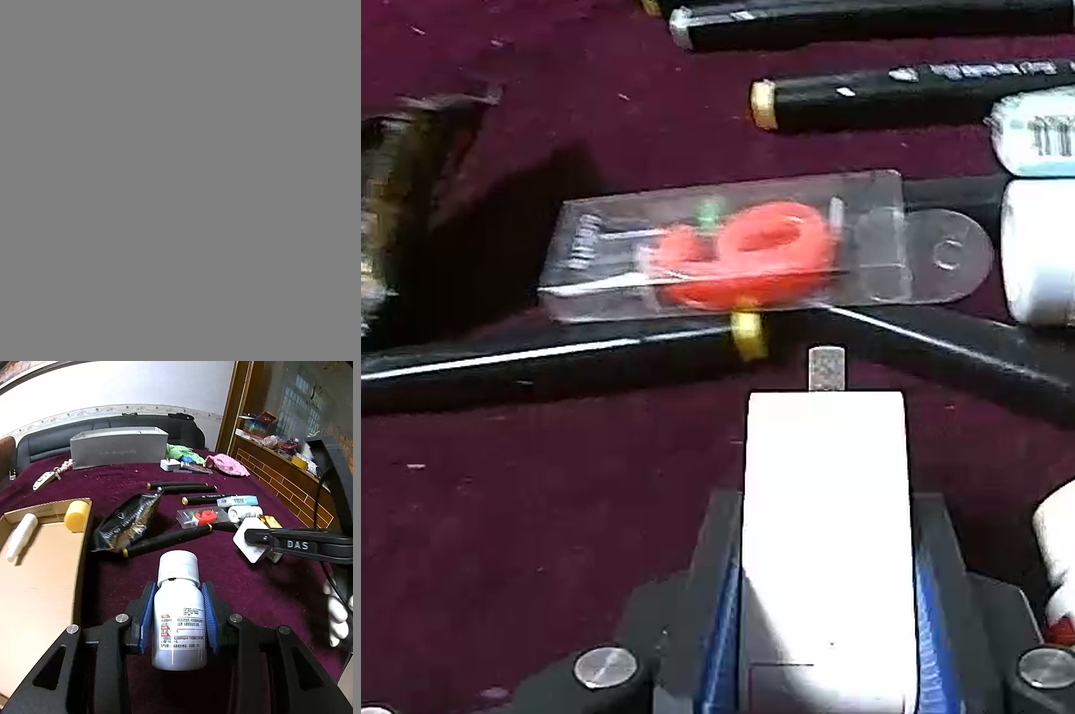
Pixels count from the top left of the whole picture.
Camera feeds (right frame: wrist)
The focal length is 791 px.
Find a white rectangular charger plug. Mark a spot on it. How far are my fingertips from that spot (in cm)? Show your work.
Where the fingertips would meet: at (827, 539), depth ≈ 12.9 cm
White rectangular charger plug: at (826, 533), depth ≈ 10.2 cm
Ahead = object depth - fingertip depth = 10.2 - 12.9 = -2.7 cm
Right of the fingertips ≈ 0.0 cm
Down from the fingertips ≈ -0.9 cm
Distance = √(ahead² + right² + down²) = √((-2.7)² + 0.0² + (-0.9)²) = 2.8 cm
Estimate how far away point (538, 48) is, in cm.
29.5
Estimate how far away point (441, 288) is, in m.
0.226
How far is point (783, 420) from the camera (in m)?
0.115
